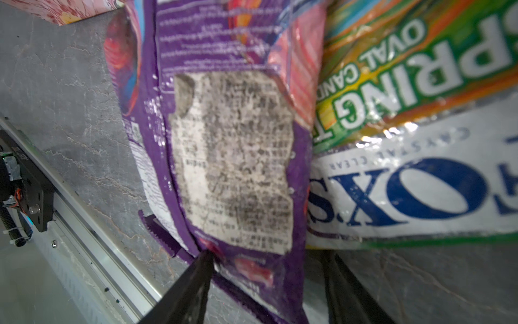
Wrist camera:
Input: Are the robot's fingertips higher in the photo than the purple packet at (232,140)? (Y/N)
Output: N
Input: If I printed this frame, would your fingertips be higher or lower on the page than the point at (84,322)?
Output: higher
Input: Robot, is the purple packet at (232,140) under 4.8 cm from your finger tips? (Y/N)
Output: N
